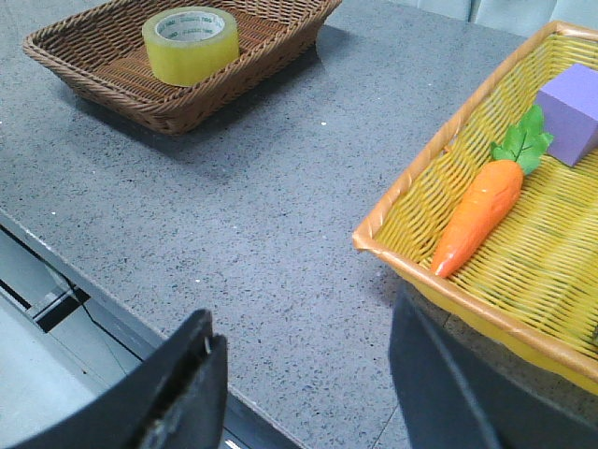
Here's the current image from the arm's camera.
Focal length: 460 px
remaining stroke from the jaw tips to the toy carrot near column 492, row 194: 26 cm
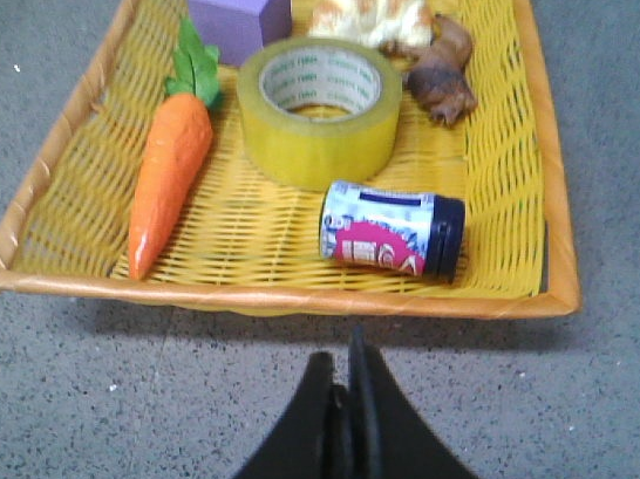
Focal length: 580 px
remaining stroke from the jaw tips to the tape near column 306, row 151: 26 cm
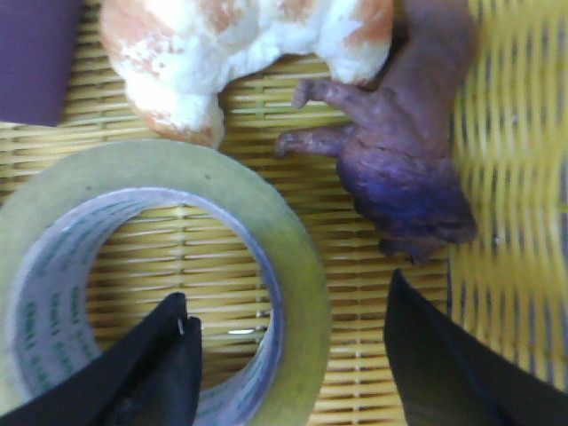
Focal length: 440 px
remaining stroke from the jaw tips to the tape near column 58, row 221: 2 cm
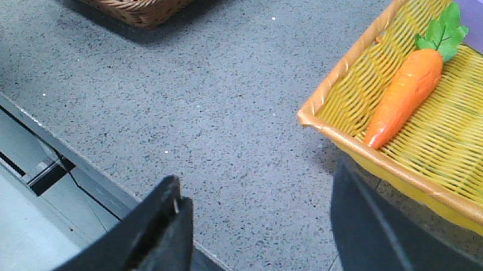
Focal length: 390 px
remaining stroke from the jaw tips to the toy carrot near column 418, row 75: 26 cm
